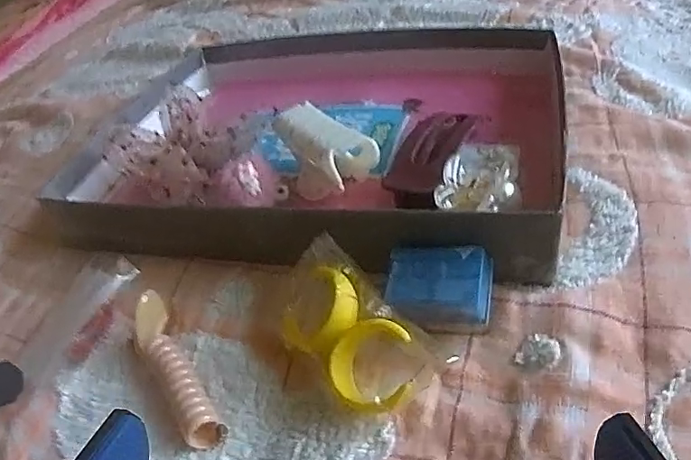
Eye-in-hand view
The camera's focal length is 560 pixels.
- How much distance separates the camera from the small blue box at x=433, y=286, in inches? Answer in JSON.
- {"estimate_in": 8.8}
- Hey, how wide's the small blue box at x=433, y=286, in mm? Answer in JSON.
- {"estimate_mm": 43}
